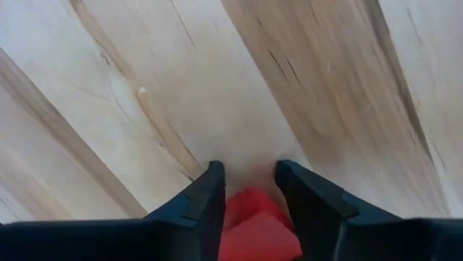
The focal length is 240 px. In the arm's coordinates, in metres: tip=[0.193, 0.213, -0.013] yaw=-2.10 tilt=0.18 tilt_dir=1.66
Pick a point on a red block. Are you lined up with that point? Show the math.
Red block: pixel (253, 217)
Going straight down, the gripper lands at: (259, 171)
Gap right in the image ~ 0.000 m
Gap up in the image ~ -0.004 m
Image right, in the arm's axes = (cos(yaw), sin(yaw)) = (cos(-2.10), sin(-2.10)) = (-0.505, -0.863)
Image up, in the arm's axes = (-sin(yaw), cos(yaw)) = (0.863, -0.505)
Move = gap right * image right + gap up * image up = 0.000 * (-0.505, -0.863) + (-0.004) * (0.863, -0.505) = (-0.003, 0.002) m
Goal = tip + move = (0.193, 0.213) + (-0.003, 0.002) = (0.190, 0.215) m
Distance to move = sqrt((-0.003)**2 + 0.002**2) = 0.004 m
Lined up (within 0.02 m)? 0.004 < 0.02, so yes
